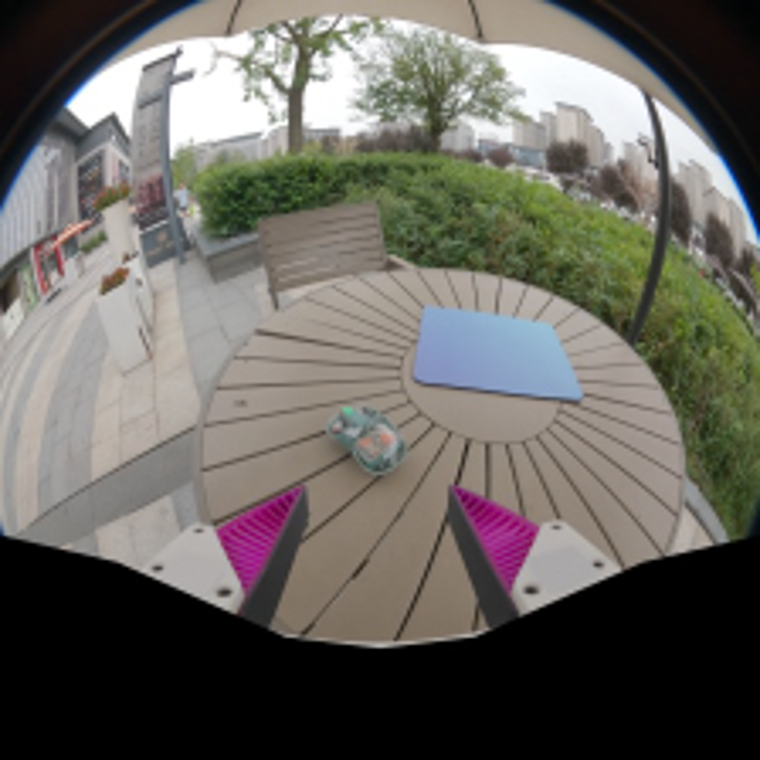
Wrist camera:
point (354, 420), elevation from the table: 2.7 cm
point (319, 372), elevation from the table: 0.0 cm
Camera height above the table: 27.1 cm
